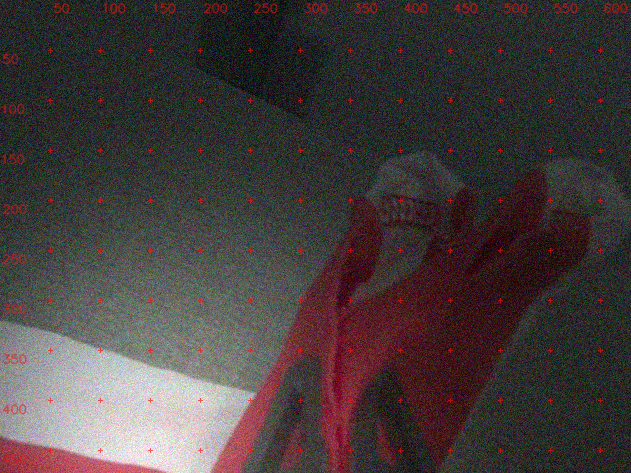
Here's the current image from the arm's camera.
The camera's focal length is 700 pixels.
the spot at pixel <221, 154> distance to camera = 26 cm
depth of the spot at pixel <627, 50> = 49 cm
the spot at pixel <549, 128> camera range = 55 cm
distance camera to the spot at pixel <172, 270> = 21 cm
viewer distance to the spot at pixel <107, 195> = 22 cm
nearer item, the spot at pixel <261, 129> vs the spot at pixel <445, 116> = the spot at pixel <261, 129>
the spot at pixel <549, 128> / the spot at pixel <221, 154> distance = 37 cm
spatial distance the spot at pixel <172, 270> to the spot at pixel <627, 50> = 41 cm
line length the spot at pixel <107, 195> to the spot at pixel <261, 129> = 8 cm
